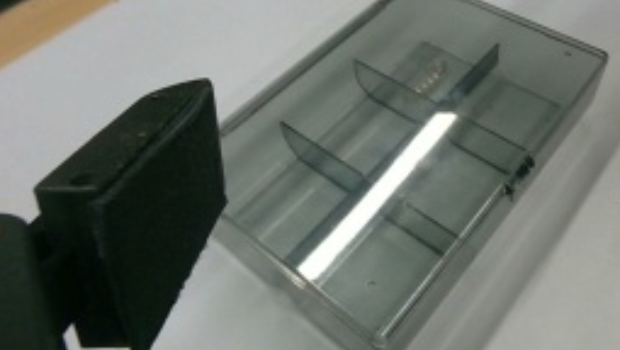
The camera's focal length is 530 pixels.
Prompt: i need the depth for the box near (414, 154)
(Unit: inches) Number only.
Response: 11.2

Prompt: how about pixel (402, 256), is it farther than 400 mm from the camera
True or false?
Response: false

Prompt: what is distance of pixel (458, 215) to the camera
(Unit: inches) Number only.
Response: 10.2

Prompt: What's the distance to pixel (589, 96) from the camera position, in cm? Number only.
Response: 24.8

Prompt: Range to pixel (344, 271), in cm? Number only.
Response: 25.2

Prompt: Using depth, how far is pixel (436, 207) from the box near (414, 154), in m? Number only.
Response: 0.036

